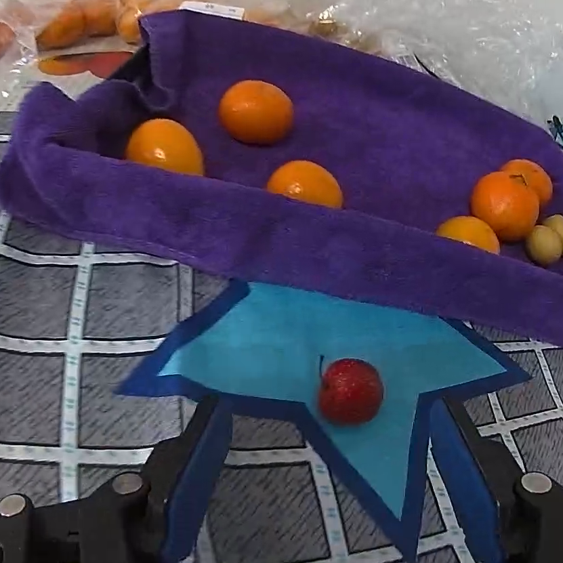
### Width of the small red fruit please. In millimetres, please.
22

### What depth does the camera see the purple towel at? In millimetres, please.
161

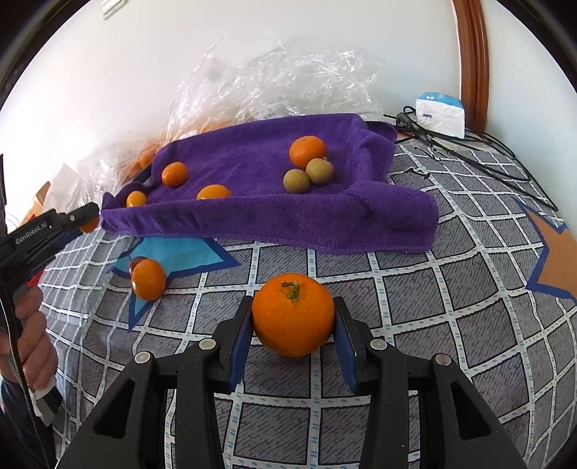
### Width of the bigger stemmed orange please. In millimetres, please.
39

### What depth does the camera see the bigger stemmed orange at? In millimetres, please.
93

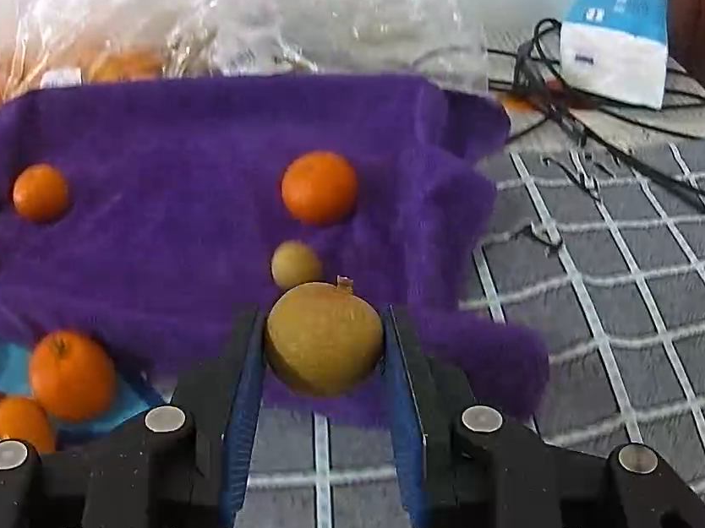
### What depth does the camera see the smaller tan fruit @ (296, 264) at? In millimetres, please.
244

